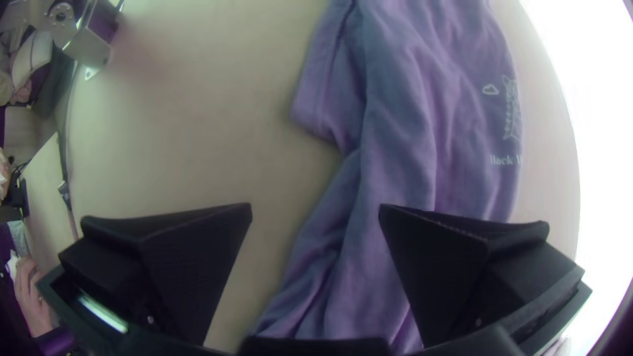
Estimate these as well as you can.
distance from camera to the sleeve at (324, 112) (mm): 170
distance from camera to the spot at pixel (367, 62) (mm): 160
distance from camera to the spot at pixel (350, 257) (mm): 129
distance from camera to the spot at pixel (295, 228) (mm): 160
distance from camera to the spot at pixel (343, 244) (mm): 139
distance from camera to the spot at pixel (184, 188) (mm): 158
